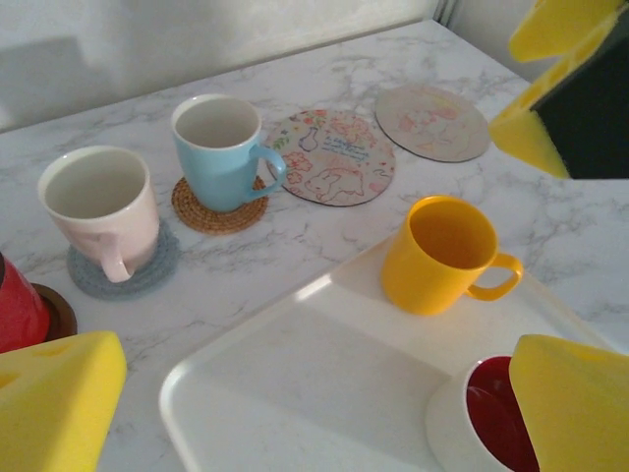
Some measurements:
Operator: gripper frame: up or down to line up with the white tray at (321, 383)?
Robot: Down.
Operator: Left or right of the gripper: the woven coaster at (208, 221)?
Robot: Left.
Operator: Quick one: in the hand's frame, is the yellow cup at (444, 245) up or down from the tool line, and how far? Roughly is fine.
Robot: Down by 13 cm.
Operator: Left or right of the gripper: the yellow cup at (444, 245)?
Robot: Right.
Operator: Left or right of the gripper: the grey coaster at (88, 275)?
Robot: Left.
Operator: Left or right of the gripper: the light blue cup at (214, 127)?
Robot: Left.
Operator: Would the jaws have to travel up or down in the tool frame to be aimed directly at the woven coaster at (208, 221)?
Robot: Down.
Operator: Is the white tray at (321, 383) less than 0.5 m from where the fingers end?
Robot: Yep.
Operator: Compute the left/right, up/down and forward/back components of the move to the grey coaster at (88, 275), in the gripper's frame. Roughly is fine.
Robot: Left by 22 cm / down by 14 cm / forward by 23 cm.
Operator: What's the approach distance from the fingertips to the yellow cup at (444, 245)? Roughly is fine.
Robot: 27 cm.
